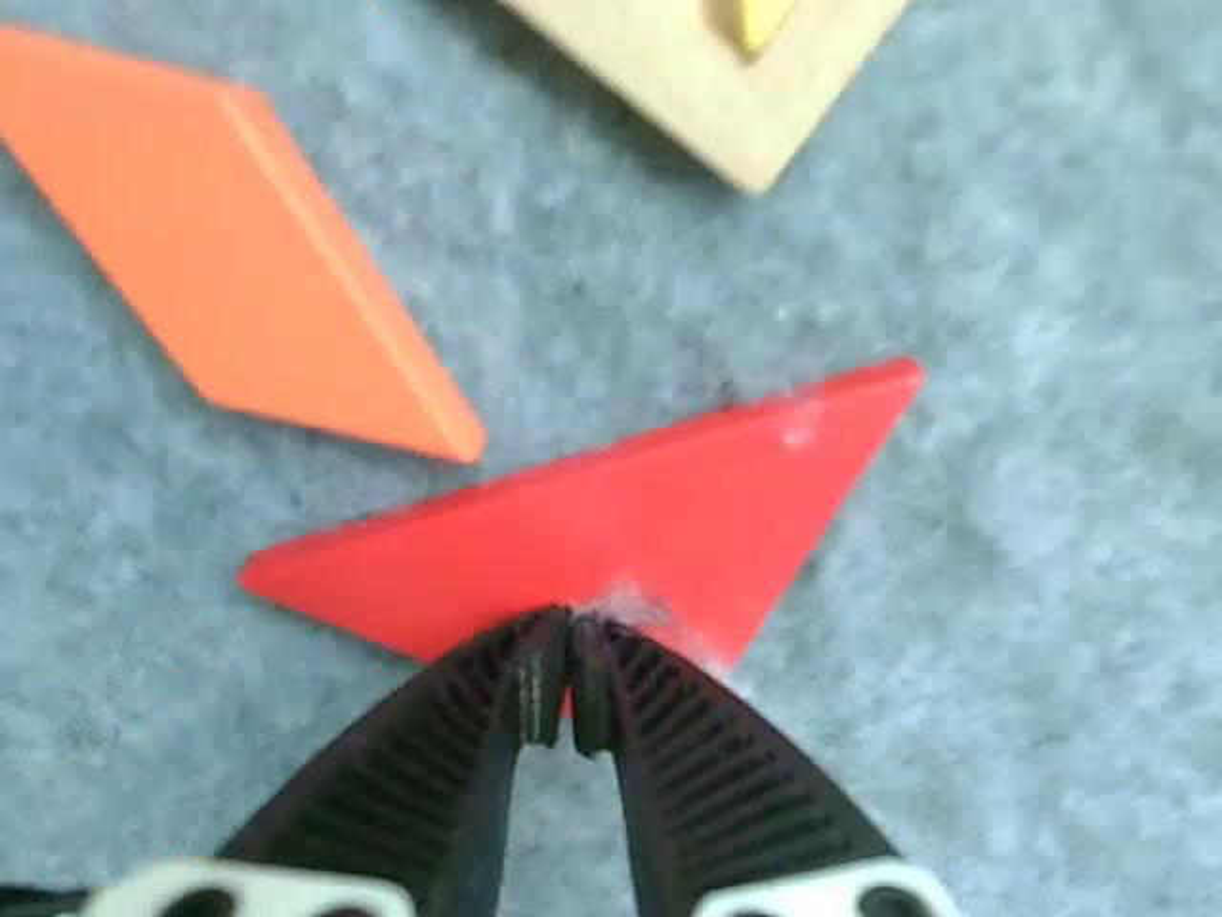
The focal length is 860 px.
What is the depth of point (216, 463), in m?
0.118
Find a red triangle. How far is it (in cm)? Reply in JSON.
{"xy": [697, 516], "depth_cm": 10.9}
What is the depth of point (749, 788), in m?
0.088
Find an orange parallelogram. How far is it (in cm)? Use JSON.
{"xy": [172, 170], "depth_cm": 9.3}
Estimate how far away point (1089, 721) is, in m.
0.131
